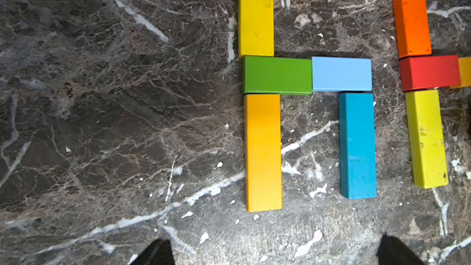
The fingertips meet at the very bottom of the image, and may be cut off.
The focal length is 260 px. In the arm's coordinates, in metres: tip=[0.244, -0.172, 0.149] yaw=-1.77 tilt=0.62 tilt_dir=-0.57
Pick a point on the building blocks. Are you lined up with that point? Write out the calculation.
Building blocks: at (277, 75)
Going straight down, the gripper lands at: (232, 180)
Error right in the picture ≈ 0.035 m
Error up in the picture ≈ 0.084 m
Picture right, in the arm's axes = (cos(yaw), sin(yaw)) = (cos(-1.77), sin(-1.77)) = (-0.198, -0.980)
Picture up, in the arm's axes = (-sin(yaw), cos(yaw)) = (0.980, -0.198)
Move = error right × picture right + error up × picture up = 0.035 × (-0.198, -0.980) + 0.084 × (0.980, -0.198) = (0.075, -0.051) m
Goal = tip + move = (0.244, -0.172) + (0.075, -0.051) = (0.319, -0.223) m
Length of the move = √(0.075² + (-0.051)²) = 0.091 m
Lined up (within 0.02 m)? 0.091 ≥ 0.02, so no
